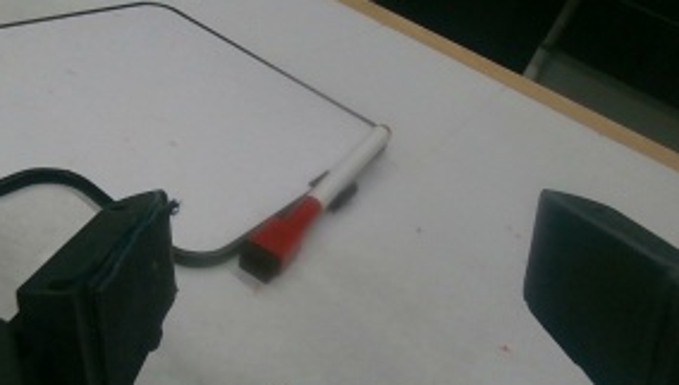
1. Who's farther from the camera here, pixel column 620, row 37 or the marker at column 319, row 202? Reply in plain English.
Depth comparison of pixel column 620, row 37 and the marker at column 319, row 202: the farther is pixel column 620, row 37.
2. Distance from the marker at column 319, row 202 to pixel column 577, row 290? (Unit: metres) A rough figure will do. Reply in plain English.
The marker at column 319, row 202 lies at a distance from pixel column 577, row 290 of about 0.15 m.
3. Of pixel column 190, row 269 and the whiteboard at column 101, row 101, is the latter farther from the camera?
Yes
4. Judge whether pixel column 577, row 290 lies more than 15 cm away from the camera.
No
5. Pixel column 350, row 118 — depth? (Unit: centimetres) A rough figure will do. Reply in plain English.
Measured from the camera, pixel column 350, row 118 is 31 cm away.
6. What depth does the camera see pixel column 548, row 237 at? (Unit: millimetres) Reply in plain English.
Along the camera's viewing axis, pixel column 548, row 237 is 95 mm out.
